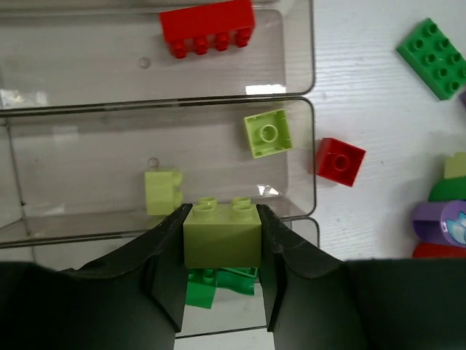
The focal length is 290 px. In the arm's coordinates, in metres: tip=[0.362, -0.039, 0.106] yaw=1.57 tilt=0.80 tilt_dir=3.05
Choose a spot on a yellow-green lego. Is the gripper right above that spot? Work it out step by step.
Yellow-green lego: at (222, 239)
Going straight down, the gripper lands at: (223, 210)
Error right in the picture ≈ -0.002 m
Error up in the picture ≈ -0.005 m
Picture right, in the arm's axes = (cos(yaw), sin(yaw)) = (cos(1.57), sin(1.57)) = (0.001, 1.000)
Picture up, in the arm's axes = (-sin(yaw), cos(yaw)) = (-1.000, 0.001)
Move = error right × picture right + error up × picture up = -0.002 × (0.001, 1.000) + (-0.005) × (-1.000, 0.001) = (0.005, -0.002) m
New position = tip + move = (0.362, -0.039) + (0.005, -0.002) = (0.367, -0.041) m
Distance to move = √(0.005² + (-0.002)²) = 0.005 m
Lined up (within 0.02 m)? 0.005 < 0.02, so yes
